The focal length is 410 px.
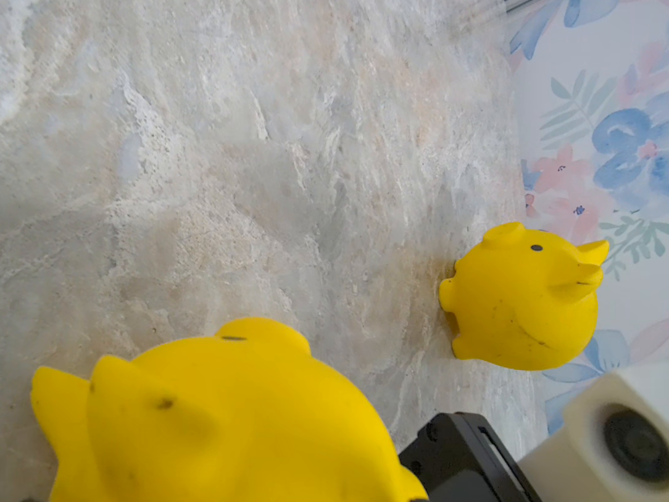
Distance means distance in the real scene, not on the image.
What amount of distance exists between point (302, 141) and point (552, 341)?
0.814ft

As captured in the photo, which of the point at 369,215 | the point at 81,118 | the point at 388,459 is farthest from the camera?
the point at 369,215

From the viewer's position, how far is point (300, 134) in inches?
10.04

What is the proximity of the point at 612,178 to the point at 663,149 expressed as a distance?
0.056 meters

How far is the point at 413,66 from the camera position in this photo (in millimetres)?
415

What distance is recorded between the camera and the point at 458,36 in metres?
0.537

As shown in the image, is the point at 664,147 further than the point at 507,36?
No

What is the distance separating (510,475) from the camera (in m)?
0.186

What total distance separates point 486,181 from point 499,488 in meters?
0.436

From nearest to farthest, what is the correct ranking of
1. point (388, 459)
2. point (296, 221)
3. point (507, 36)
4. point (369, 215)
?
point (388, 459)
point (296, 221)
point (369, 215)
point (507, 36)

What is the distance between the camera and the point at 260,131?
0.225 meters

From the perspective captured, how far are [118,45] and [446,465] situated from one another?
208 millimetres

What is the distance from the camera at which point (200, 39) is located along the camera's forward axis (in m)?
0.196

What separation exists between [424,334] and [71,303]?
0.297m

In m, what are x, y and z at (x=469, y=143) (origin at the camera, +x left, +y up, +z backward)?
(-0.141, 0.110, -0.529)

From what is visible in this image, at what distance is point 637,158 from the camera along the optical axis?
702 mm

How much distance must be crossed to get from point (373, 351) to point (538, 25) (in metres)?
0.668

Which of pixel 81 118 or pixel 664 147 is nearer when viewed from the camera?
pixel 81 118

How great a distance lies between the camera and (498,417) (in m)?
0.511

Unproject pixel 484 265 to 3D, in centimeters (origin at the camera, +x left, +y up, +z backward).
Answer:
(-11.6, -1.3, -38.5)

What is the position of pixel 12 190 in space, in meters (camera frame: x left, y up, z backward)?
(0.104, 0.019, -0.115)

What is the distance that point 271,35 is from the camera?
0.797 ft

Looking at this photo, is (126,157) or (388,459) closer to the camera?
(388,459)
